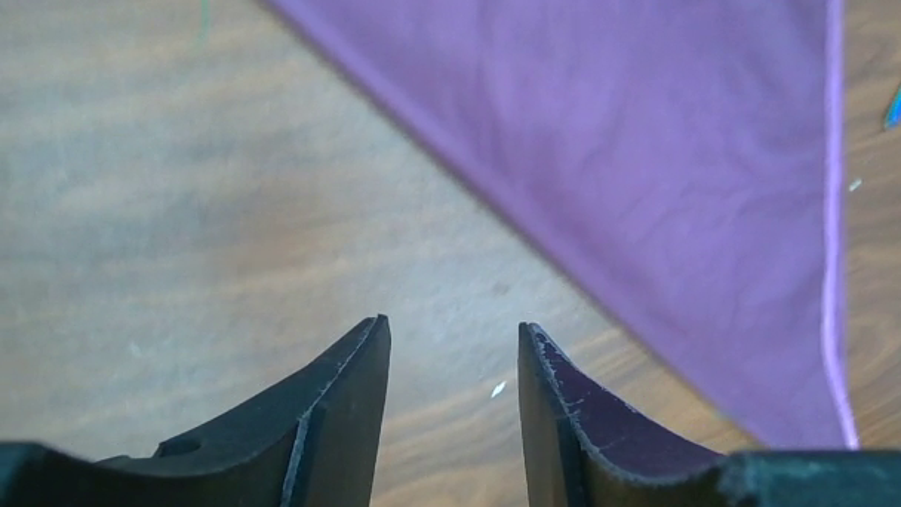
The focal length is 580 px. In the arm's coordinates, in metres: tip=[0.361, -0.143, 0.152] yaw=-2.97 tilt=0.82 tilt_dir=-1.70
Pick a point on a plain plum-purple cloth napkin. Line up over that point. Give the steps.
Plain plum-purple cloth napkin: pixel (611, 46)
Where the gripper would land: (374, 266)
Offset right in the image ≈ 0.127 m
Offset up in the image ≈ 0.115 m
Image right, in the arm's axes = (cos(yaw), sin(yaw)) = (cos(-2.97), sin(-2.97)) = (-0.985, -0.171)
Image up, in the arm's axes = (-sin(yaw), cos(yaw)) = (0.171, -0.985)
Move = offset right · image right + offset up · image up = 0.127 · (-0.985, -0.171) + 0.115 · (0.171, -0.985) = (-0.105, -0.135) m
Target = tip + move = (0.361, -0.143) + (-0.105, -0.135) = (0.256, -0.278) m
Distance to move = √((-0.105)² + (-0.135)²) = 0.171 m
Lined up to begin with (within 0.02 m)? 0.171 ≥ 0.02, so no
